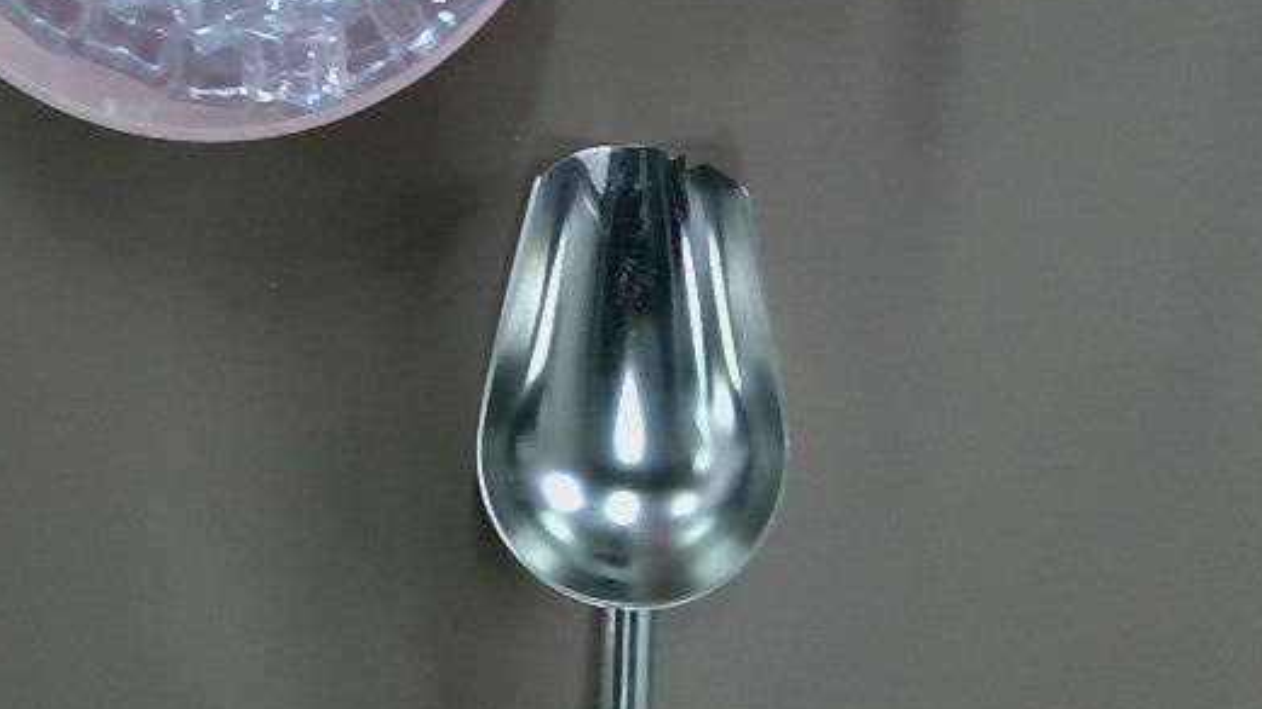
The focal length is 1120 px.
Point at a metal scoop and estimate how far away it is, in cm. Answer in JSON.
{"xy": [631, 431], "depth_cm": 35.6}
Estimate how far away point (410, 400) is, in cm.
39.2
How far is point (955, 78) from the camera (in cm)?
37.6
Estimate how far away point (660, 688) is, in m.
0.396
